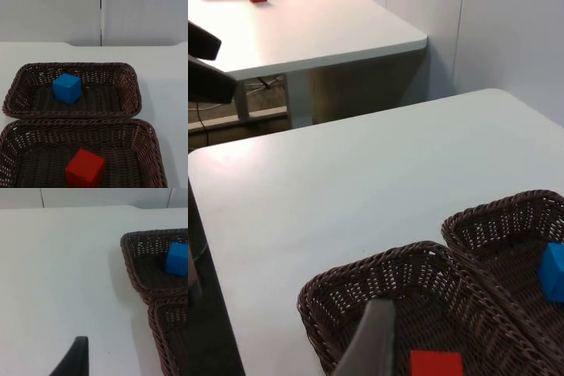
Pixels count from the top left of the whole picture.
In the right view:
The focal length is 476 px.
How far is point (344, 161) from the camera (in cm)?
82.9
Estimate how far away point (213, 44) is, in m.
0.46
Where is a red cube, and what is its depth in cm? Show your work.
Pixel: (436, 364)
Edge pixels: (409, 363), (461, 363)
Apparent span = 461 - 409 = 52 px
Actual span ≈ 4.9 cm
Depth = focal length · actual span / apparent span = 476 · 4.9 / 52 = 44.9 cm
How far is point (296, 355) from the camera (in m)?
0.53
